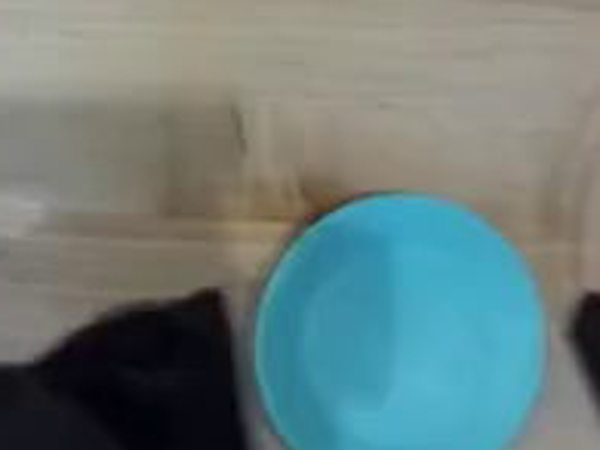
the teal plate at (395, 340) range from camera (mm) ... 440
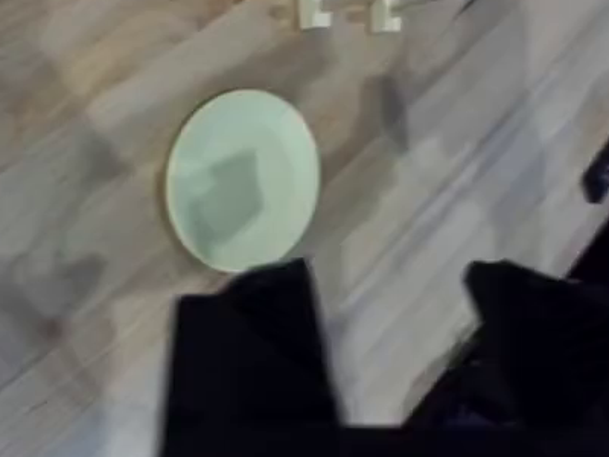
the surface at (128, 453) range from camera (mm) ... 330
